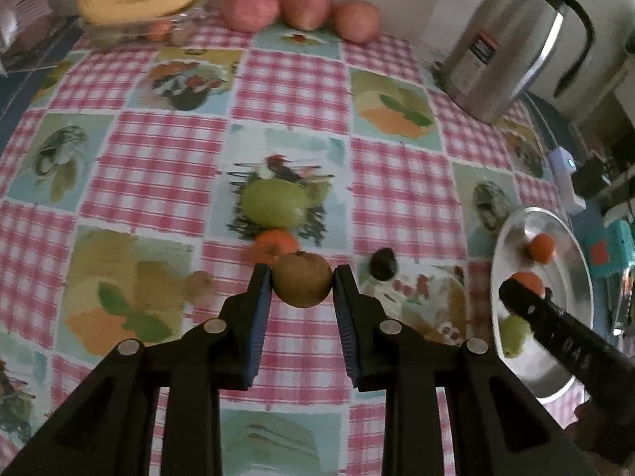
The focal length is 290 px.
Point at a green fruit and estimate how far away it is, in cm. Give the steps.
Pixel: (271, 202)
Edges: (240, 201), (308, 206)
Span in pixels = √((308 − 240)² + (206 − 201)²) = 68 px
Real span ≈ 5.1 cm
Depth = focal length × real span ÷ span in pixels = 290 × 5.1 ÷ 68 = 21.8 cm
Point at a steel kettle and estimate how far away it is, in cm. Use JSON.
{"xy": [509, 37], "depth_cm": 24.6}
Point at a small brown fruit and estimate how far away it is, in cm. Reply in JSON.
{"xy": [302, 277], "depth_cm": 11.0}
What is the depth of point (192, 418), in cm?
4.4
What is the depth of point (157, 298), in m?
0.192
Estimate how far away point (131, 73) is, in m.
0.285
